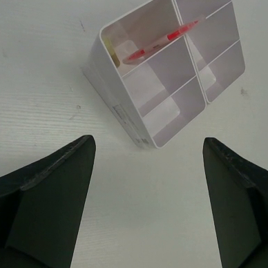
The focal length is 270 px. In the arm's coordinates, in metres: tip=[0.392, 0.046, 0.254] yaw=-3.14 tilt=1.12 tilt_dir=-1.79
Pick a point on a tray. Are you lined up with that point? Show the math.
Tray: at (117, 103)
Going straight down, the gripper lands at: (79, 153)
Error right in the image ~ 0.033 m
Error up in the image ~ 0.061 m
Image right, in the arm's axes = (cos(yaw), sin(yaw)) = (cos(-3.14), sin(-3.14)) = (-1.000, -0.002)
Image up, in the arm's axes = (-sin(yaw), cos(yaw)) = (0.002, -1.000)
Move = error right * image right + error up * image up = 0.033 * (-1.000, -0.002) + 0.061 * (0.002, -1.000) = (-0.033, -0.061) m
New position = tip + move = (0.392, 0.046) + (-0.033, -0.061) = (0.359, -0.015) m
Distance to move = sqrt((-0.033)**2 + (-0.061)**2) = 0.069 m
Lined up (within 0.02 m)? 0.069 >= 0.02, so no
